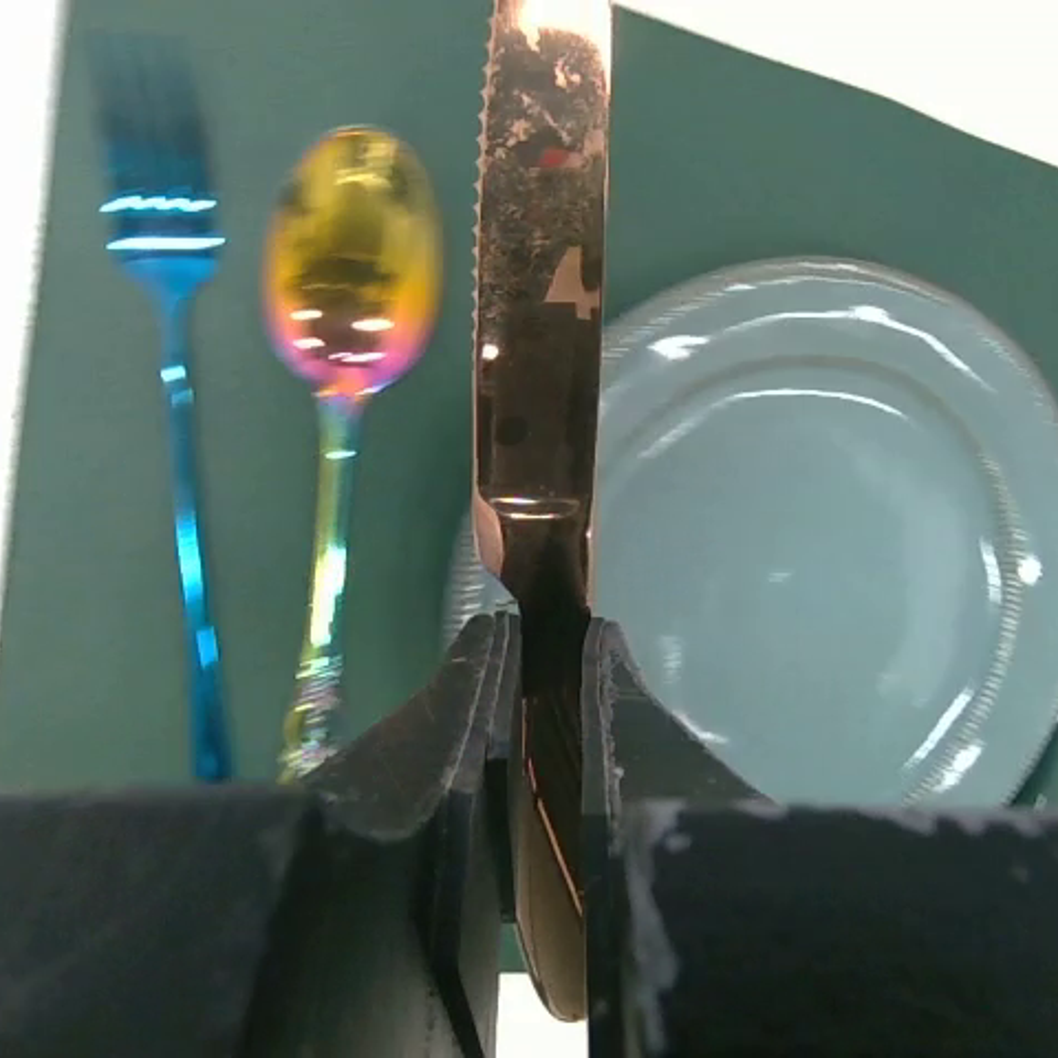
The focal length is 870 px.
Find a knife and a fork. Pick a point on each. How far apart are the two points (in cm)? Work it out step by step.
Knife: at (543, 181), depth: about 11.7 cm
Fork: at (159, 210), depth: about 21.2 cm
Offset in the image plane: about 10.6 cm
Depth offset = 21.2 - 11.7 = 9.5 cm
Distance = sqrt(offset in the image plane^2 + depth offset^2) = sqrt(10.6^2 + 9.5^2) = 14.2 cm
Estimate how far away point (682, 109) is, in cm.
24.5
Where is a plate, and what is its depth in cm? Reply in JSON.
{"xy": [845, 556], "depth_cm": 28.2}
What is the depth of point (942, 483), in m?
0.285
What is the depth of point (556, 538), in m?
0.131
